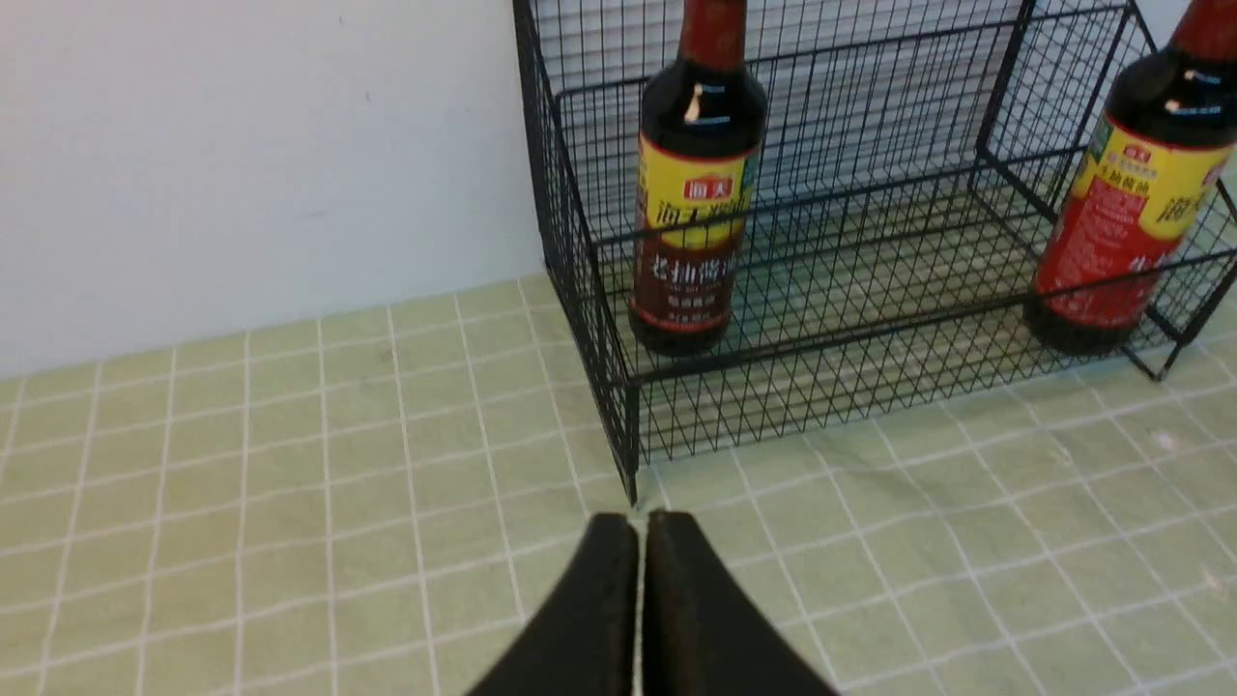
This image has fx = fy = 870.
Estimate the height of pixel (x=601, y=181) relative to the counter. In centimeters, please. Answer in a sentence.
Measured up from the counter, pixel (x=601, y=181) is at 8.2 cm.
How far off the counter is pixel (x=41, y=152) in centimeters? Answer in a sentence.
Relative to the counter, the height of pixel (x=41, y=152) is 16.3 cm.
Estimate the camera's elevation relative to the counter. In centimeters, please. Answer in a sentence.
The lens's height over the counter is 43.5 cm.
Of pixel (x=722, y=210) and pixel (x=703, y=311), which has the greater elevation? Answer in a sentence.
Of pixel (x=722, y=210) and pixel (x=703, y=311), pixel (x=722, y=210) is higher.
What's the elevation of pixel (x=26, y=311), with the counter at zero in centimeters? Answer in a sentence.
Pixel (x=26, y=311) is 5.3 cm above the counter.
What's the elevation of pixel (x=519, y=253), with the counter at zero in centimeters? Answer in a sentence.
Relative to the counter, the height of pixel (x=519, y=253) is 2.0 cm.
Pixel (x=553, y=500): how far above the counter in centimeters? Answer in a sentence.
Pixel (x=553, y=500) is 0.0 cm above the counter.
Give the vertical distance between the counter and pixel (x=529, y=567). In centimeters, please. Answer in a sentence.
Pixel (x=529, y=567) is 0.0 cm above the counter.
